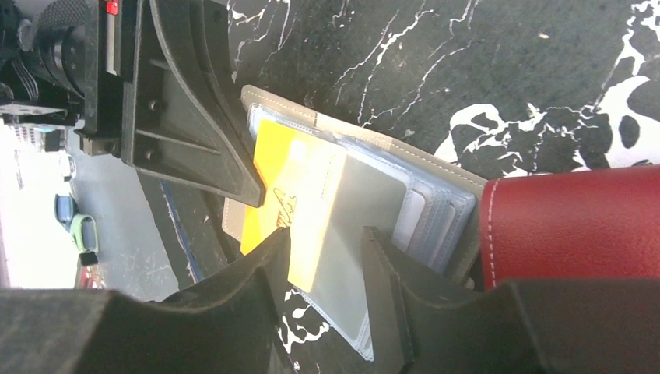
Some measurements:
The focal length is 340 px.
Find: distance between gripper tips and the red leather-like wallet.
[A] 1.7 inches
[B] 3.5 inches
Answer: [B]
